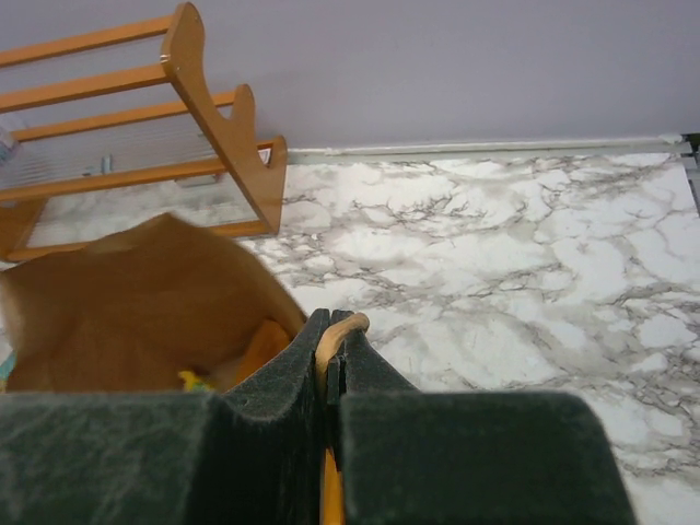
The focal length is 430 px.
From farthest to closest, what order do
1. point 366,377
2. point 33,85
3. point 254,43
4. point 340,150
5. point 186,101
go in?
point 340,150
point 254,43
point 33,85
point 186,101
point 366,377

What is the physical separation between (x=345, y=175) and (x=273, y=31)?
230 millimetres

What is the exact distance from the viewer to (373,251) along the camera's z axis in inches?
24.14

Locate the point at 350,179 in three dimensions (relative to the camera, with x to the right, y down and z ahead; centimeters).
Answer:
(-0.2, -13.5, 68.9)

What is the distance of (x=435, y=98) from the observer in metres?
0.63

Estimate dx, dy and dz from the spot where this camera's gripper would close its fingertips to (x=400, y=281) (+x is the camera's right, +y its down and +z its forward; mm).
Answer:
(72, 5, 431)

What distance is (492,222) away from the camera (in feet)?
1.97

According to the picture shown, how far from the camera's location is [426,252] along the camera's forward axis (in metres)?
0.59

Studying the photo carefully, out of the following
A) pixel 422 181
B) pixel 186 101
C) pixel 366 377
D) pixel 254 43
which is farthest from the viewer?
pixel 422 181

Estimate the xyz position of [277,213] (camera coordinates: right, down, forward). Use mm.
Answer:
(-115, -78, 662)

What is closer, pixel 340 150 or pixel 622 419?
pixel 622 419

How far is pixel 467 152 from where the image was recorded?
0.67 meters

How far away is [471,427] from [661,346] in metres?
0.56

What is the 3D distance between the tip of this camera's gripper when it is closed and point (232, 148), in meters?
0.43

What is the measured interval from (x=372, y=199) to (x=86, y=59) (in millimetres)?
398

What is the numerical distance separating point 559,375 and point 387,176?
0.37 m

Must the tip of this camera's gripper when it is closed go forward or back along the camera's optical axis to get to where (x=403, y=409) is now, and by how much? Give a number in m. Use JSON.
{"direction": "back", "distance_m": 0.116}

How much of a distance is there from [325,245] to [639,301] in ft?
1.34

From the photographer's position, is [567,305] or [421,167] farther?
[421,167]

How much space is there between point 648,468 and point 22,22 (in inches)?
37.57

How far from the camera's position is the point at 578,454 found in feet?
0.10

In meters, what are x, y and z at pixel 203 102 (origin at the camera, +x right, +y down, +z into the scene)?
(-0.159, -0.174, 0.460)

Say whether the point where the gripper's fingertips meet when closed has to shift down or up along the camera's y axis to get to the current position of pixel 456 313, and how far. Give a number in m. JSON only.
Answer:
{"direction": "down", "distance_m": 0.043}

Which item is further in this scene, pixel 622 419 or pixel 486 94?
pixel 486 94

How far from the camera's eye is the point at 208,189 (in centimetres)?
73.7

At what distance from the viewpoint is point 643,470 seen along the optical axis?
42.4cm

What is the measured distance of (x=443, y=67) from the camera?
1.901ft
